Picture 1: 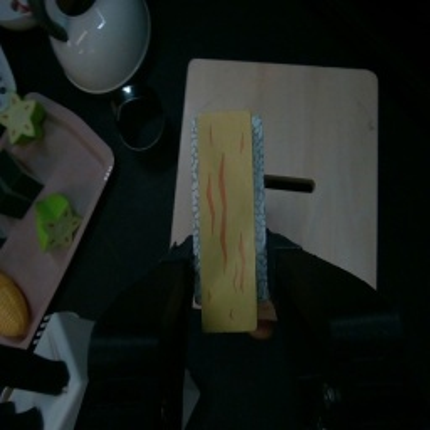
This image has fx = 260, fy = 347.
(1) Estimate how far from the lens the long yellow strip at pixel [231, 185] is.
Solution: 10.5 centimeters
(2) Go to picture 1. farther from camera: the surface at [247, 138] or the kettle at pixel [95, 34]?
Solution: the kettle at pixel [95, 34]
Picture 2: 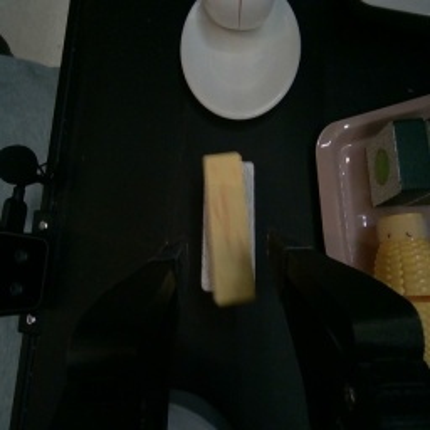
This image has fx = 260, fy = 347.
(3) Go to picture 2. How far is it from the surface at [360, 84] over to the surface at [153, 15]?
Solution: 22.0 centimeters
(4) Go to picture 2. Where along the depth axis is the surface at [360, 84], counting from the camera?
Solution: 25.4 centimeters
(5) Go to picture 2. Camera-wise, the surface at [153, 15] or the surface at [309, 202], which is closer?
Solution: the surface at [309, 202]
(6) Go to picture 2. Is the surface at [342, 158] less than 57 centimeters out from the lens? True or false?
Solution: true
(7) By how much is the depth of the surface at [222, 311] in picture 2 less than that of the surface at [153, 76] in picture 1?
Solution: 15.8 centimeters
